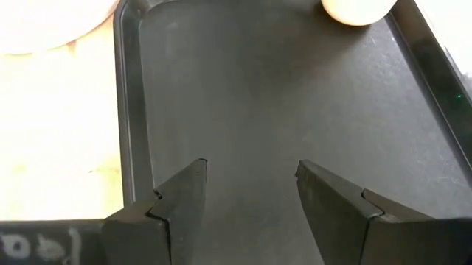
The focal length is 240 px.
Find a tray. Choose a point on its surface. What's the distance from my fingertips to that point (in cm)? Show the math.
Where the fingertips would meet: pixel (258, 172), depth ≈ 10.9 cm
Tray: pixel (262, 87), depth ≈ 26.2 cm
Forward = object depth − fingertip depth = 26.2 − 10.9 = 15.3 cm
Right of the fingertips ≈ 2.0 cm
Down from the fingertips ≈ -6.7 cm
Distance = √(forward² + right² + down²) = √(15.3² + 2.0² + (-6.7)²) = 16.8 cm
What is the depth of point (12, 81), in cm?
25.7
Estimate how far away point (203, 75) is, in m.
0.264
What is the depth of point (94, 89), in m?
0.256
